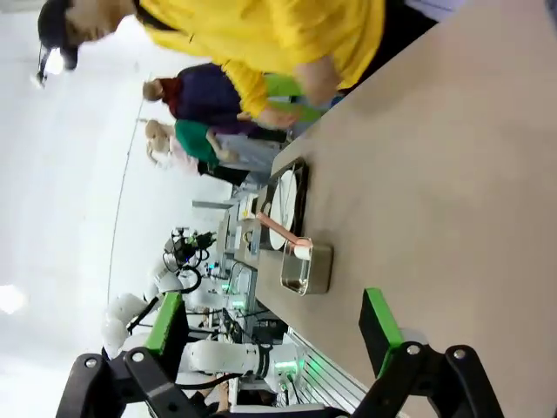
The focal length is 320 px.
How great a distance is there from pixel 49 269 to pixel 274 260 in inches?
168.05

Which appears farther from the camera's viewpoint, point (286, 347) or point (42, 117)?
point (42, 117)

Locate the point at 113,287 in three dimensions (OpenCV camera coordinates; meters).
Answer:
(-2.350, 1.044, 3.980)

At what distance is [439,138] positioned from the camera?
1.325 feet

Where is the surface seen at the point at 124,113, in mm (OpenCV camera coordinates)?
(-2200, -1429, 3982)

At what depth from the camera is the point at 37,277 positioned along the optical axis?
11.889 feet

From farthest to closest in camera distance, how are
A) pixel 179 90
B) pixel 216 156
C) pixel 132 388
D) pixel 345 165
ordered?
1. pixel 216 156
2. pixel 179 90
3. pixel 345 165
4. pixel 132 388

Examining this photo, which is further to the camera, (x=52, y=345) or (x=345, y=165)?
(x=52, y=345)

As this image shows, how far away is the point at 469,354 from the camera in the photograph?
92 mm

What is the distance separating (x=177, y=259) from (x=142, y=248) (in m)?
3.180

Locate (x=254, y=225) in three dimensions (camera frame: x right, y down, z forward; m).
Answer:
(-0.188, 0.090, 2.390)

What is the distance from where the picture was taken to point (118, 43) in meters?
3.810

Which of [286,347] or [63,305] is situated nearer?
[286,347]

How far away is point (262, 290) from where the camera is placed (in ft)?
3.838

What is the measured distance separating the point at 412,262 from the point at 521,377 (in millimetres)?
235

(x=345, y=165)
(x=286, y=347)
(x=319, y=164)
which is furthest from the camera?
(x=286, y=347)

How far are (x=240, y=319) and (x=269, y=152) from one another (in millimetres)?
1497

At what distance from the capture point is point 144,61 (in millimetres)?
4024

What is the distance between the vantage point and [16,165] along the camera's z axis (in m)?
3.476

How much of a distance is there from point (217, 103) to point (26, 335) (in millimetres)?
4534

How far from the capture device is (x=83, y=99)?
3.776 m

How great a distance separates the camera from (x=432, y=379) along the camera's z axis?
0.093m

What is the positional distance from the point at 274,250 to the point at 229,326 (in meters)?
1.657
